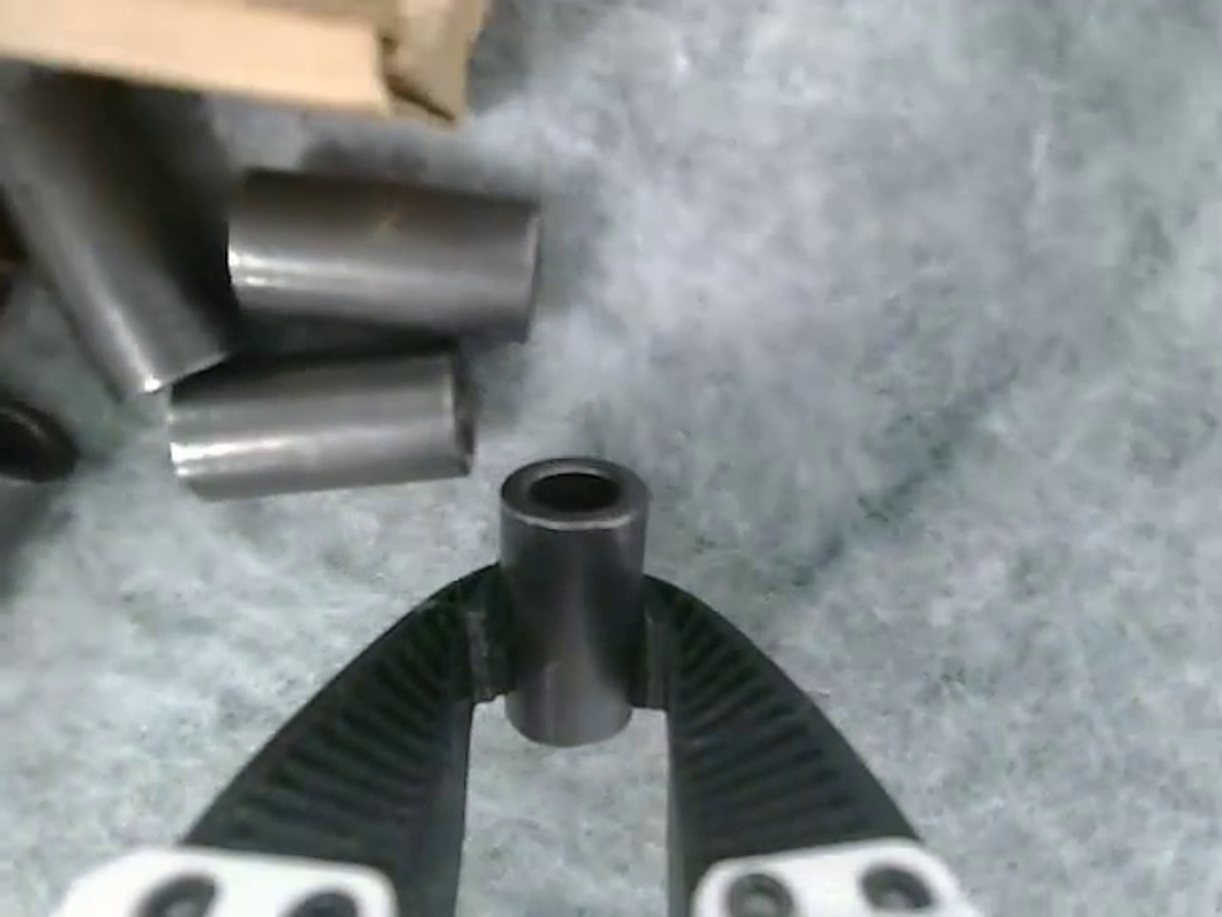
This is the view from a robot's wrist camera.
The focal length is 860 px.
**Question:** Jaw opening for the dark sleeve seen at (575, 537) (inches)?
**Answer:** Approximately 0.6 inches

**Question:** how long is the dark sleeve seen at (575, 537)
In inches, please.
**Answer:** Approximately 1.5 inches

**Question:** Estimate the camera's range to the dark sleeve seen at (575, 537). In inches, please.
**Answer:** Approximately 3.9 inches

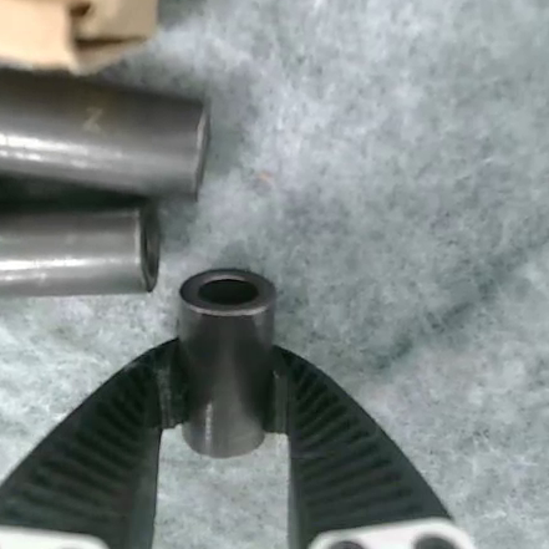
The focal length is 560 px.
**Question:** Jaw opening for the dark metal sleeve seen at (227, 345) (inches)?
**Answer:** Approximately 0.7 inches

**Question:** how long is the dark metal sleeve seen at (227, 345)
In inches, please.
**Answer:** Approximately 1.5 inches

**Question:** Estimate the camera's range to the dark metal sleeve seen at (227, 345). In inches, please.
**Answer:** Approximately 4.0 inches

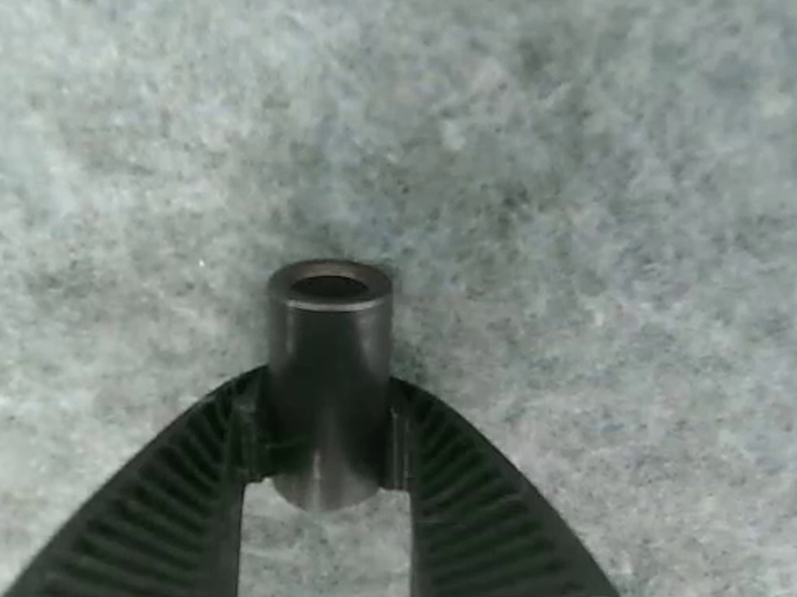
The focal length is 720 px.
**Question:** Jaw opening for the black sleeve seen at (328, 357) (inches)?
**Answer:** Approximately 0.7 inches

**Question:** how long is the black sleeve seen at (328, 357)
In inches, please.
**Answer:** Approximately 1.5 inches

**Question:** Estimate the camera's range to the black sleeve seen at (328, 357). In inches, please.
**Answer:** Approximately 4.0 inches

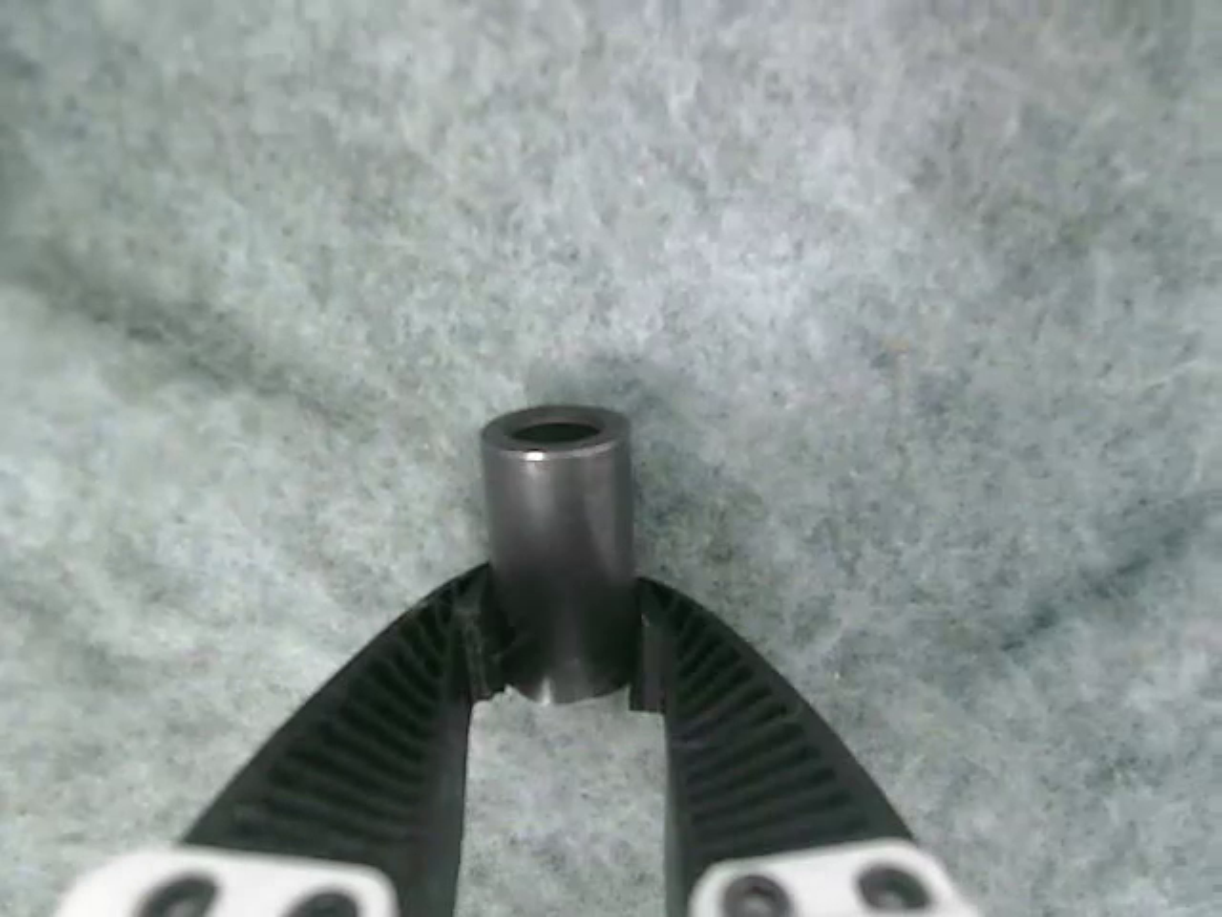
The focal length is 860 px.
**Question:** Estimate the camera's range to the dark sleeve seen at (554, 547). In inches, please.
**Answer:** Approximately 4.1 inches

